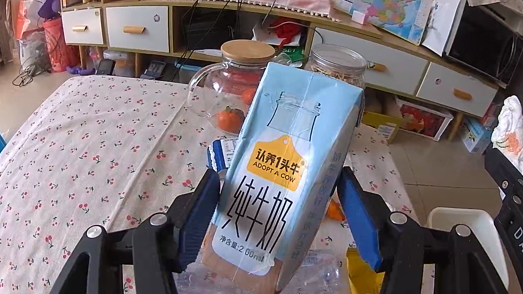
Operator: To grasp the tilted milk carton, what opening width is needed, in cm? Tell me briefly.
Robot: Roughly 4.8 cm.
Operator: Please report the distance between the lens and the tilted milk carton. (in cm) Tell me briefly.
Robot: I'd say 10.1 cm.
